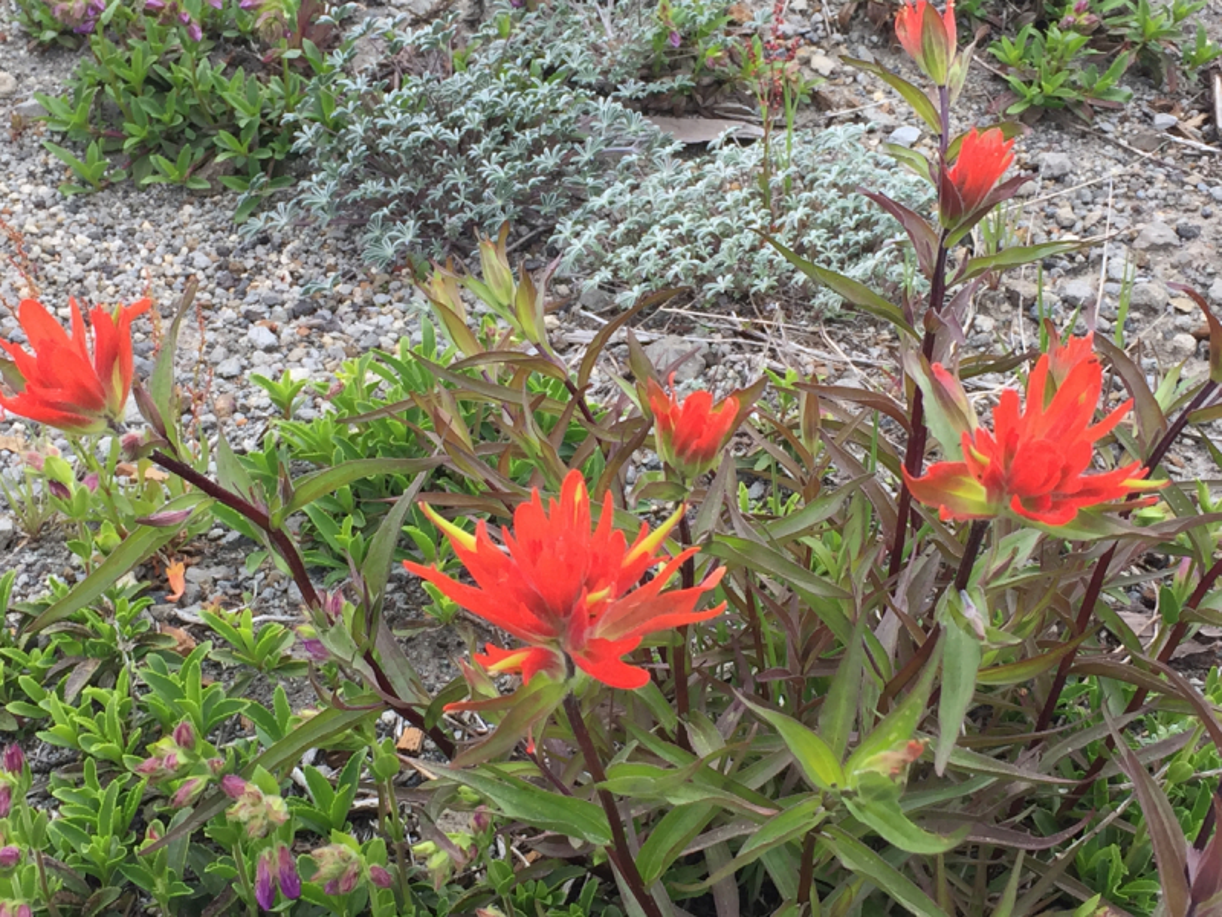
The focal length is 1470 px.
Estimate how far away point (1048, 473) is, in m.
0.312
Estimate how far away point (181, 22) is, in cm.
84.8
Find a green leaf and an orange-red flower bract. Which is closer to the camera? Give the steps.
Green leaf: pixel (275, 763), depth ≈ 39.3 cm
Orange-red flower bract: pixel (570, 587), depth ≈ 30.4 cm
Comparison: 30.4 < 39.3
Answer: orange-red flower bract
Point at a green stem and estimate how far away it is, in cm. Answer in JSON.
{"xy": [682, 650], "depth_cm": 41.3}
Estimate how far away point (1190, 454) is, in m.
0.620
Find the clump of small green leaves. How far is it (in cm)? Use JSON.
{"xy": [455, 144], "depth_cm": 76.3}
